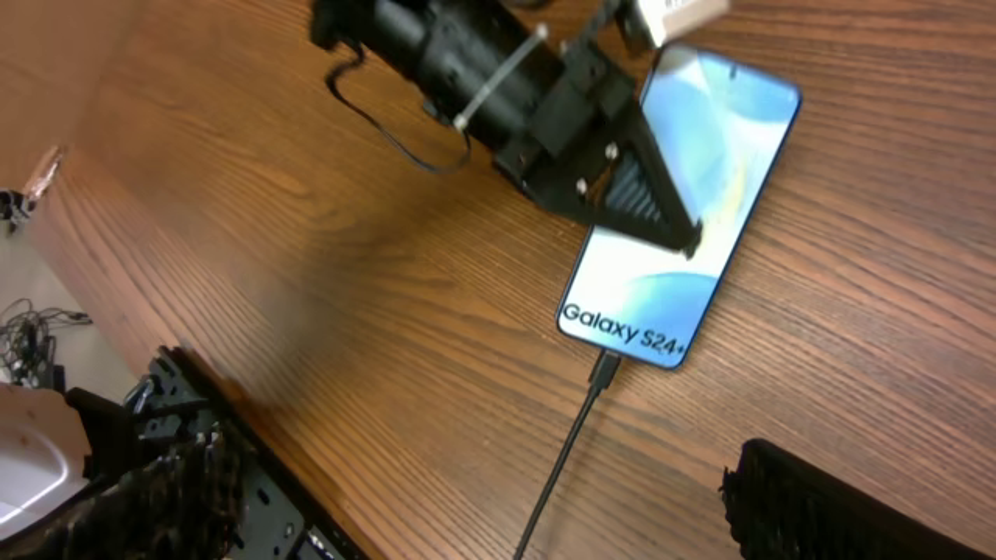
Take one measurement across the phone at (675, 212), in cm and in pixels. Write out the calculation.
Physical size: about 16.6 cm
Endpoints: (620, 352), (735, 63)
Apparent size = sqrt((735 - 620)^2 + (352 - 63)^2) = 311 px
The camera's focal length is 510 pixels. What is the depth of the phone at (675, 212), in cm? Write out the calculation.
Depth = focal length * physical size / apparent size = 510 * 16.6 / 311 = 27.2 cm
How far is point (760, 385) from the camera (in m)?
0.287
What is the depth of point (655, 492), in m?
0.298
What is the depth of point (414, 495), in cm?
36.4
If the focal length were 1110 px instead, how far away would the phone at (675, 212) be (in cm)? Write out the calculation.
Depth = focal length * physical size / apparent size = 1110 * 16.6 / 311 = 59.2 cm
